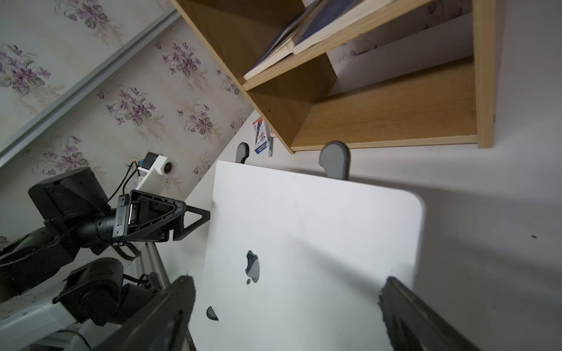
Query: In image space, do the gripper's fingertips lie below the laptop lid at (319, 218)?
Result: Yes.
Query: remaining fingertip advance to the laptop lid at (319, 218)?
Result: 5.9 centimeters.
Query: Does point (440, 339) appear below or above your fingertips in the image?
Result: Below.
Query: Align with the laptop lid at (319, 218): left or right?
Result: Right.
